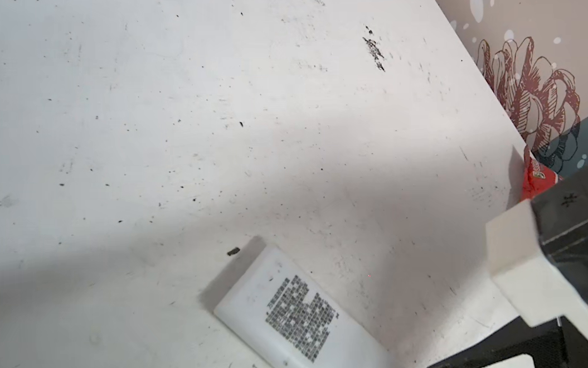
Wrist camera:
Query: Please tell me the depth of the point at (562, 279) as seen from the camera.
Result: about 10.5cm
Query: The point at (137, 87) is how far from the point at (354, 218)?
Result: about 16.8cm
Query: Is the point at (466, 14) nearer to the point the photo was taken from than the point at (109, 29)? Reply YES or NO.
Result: NO
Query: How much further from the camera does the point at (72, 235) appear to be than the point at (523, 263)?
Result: about 9.4cm
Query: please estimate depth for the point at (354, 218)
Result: about 29.6cm
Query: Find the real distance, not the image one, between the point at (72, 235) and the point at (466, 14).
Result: about 71.3cm
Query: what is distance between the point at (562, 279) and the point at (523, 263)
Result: about 1.3cm
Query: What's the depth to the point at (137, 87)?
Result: about 26.0cm
